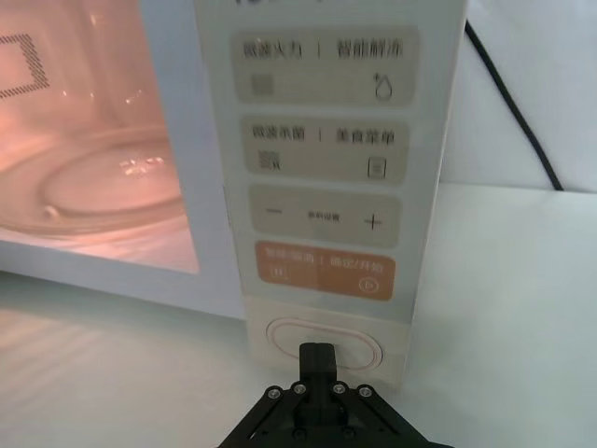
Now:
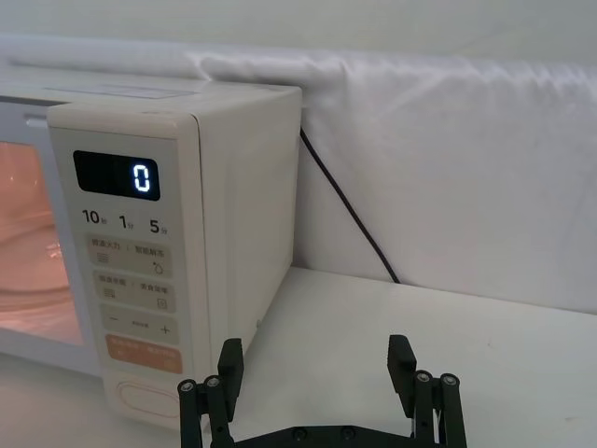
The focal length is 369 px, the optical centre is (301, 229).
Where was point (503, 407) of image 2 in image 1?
out of view
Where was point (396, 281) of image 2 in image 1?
[559, 188]
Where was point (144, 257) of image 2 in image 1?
[354, 65]
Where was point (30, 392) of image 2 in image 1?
[134, 337]
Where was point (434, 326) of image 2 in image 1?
out of view
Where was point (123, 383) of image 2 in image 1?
[278, 320]
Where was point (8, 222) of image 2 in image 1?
[70, 144]
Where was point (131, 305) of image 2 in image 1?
[310, 180]
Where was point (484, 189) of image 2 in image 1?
out of view
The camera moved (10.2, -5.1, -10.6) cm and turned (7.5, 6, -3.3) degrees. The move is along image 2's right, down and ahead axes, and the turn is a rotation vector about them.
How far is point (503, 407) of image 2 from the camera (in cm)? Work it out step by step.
Match in image 1: out of view, so can't triangulate
Depth: about 34.1 cm
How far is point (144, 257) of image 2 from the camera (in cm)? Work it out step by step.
Match in image 1: (354, 65)
Lens distortion: small
Corrected for the turn = (354, 65) rotated by (-7.5, -6, 3.3) degrees = (321, 123)
Shift in x = 321 - 144 = 177 px
Pixels from centre = 321 - 301 = 20 px
Depth = (focal length * move right - pixels from centre * move ahead) / shift = (369 * 10.2 - 20 * (-10.6)) / 177 = (3763.8 - (-212)) / 177 = 3975.8 / 177 = 22.5 cm
